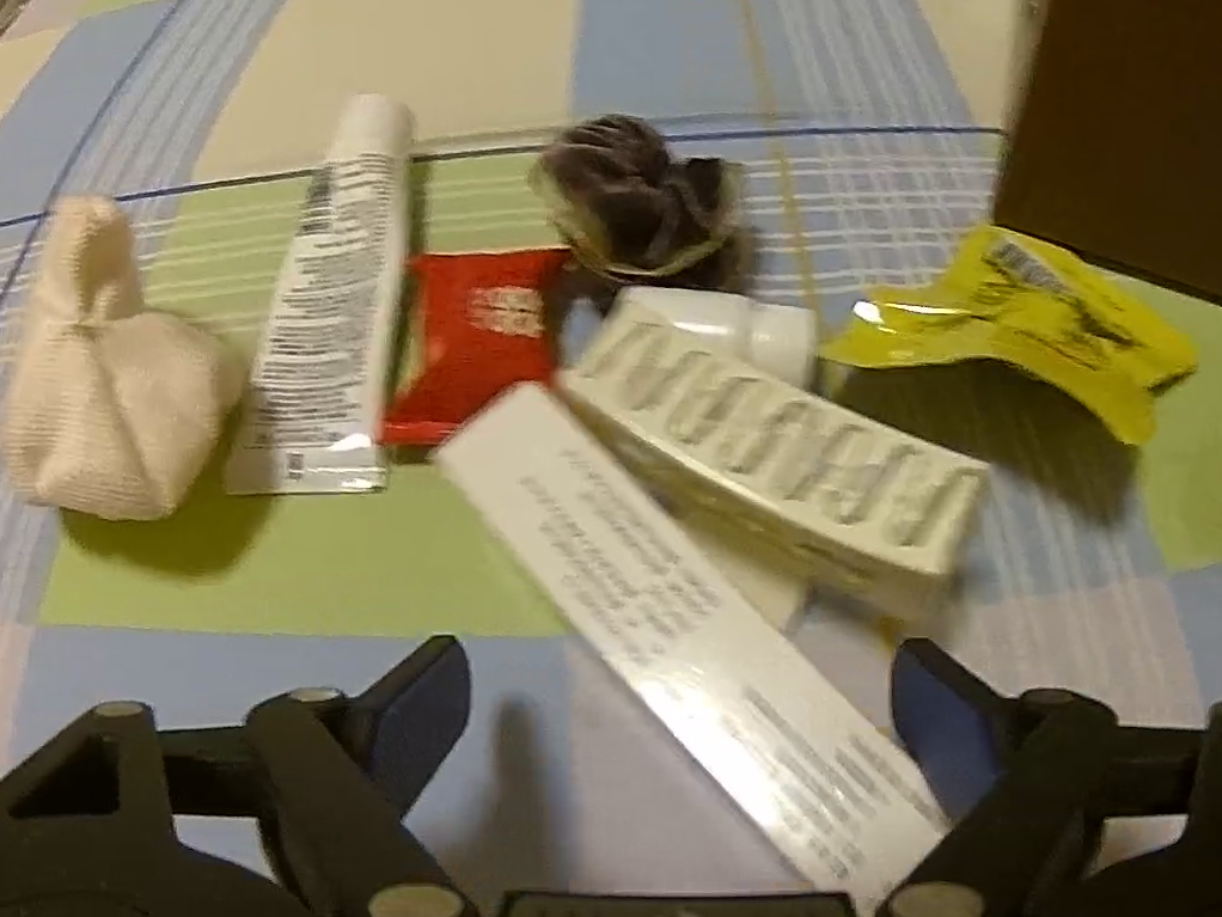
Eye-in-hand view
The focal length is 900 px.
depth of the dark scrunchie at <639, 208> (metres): 0.219
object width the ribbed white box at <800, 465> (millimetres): 30
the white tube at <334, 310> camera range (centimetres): 23.8
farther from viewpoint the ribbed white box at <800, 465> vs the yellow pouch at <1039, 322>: yellow pouch
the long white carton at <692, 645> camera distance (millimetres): 145
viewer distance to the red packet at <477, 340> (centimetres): 21.9
